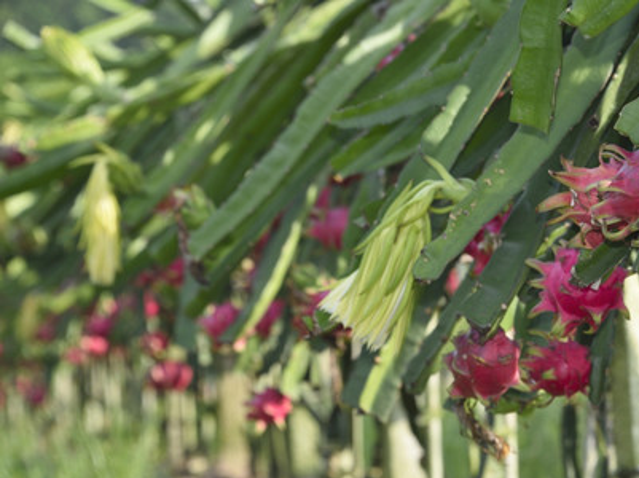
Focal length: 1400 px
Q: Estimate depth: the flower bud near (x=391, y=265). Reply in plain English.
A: The estimated depth of the flower bud near (x=391, y=265) from the camera is 4.4ft.
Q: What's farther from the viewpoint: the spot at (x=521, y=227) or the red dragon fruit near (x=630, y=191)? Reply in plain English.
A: When the spot at (x=521, y=227) and the red dragon fruit near (x=630, y=191) are compared by camera distance, the farther is the spot at (x=521, y=227).
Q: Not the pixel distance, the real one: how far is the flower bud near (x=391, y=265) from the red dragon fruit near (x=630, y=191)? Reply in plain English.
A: Taking depth into account, the flower bud near (x=391, y=265) and the red dragon fruit near (x=630, y=191) are 0.9ft apart.
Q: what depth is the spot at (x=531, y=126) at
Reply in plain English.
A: As far as I can tell, the spot at (x=531, y=126) is 4.6ft from the camera.
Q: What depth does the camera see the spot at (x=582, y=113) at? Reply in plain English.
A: From the viewpoint of this photo, the spot at (x=582, y=113) is 4.6ft away.
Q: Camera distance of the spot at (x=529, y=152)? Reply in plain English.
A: Measured from the camera, the spot at (x=529, y=152) is 4.6ft away.
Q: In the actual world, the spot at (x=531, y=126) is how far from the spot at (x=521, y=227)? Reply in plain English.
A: The Euclidean distance from the spot at (x=531, y=126) to the spot at (x=521, y=227) measures 0.4ft.
